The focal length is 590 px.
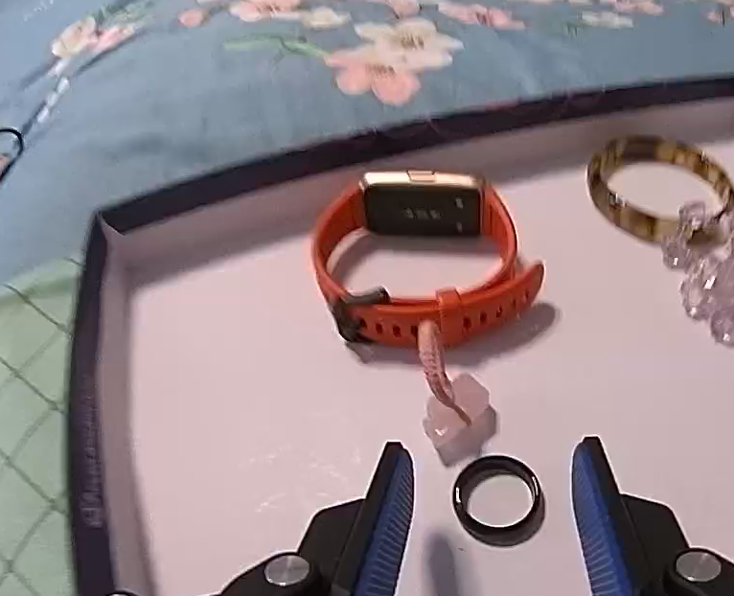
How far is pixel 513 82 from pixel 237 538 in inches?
15.44

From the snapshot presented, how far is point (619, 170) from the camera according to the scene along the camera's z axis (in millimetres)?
226

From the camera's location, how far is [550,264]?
0.636ft

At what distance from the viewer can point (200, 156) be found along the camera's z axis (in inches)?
15.22

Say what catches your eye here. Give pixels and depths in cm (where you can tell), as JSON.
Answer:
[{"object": "tortoiseshell bangle", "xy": [662, 192]}, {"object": "black ring", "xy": [498, 513]}, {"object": "orange smart band", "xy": [423, 273]}, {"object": "pink charm", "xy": [455, 417], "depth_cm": 15.0}]

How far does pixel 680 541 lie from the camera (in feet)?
0.254

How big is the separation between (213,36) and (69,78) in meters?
0.179

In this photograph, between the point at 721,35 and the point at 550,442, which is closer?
the point at 550,442

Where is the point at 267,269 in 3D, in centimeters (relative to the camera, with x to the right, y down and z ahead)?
(-3.5, -1.0, 20.9)

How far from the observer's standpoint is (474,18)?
54.4 cm

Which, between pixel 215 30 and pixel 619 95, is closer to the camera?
pixel 619 95

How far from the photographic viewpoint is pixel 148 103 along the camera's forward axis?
0.420m

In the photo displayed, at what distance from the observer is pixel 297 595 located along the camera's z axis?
7.5cm

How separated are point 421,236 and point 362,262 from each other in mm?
23

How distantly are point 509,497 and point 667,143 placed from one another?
0.172 m

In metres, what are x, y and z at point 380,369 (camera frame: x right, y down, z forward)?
(0.004, 0.021, 0.174)

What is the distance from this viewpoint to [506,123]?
22.0 centimetres

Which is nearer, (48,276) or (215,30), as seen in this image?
(48,276)
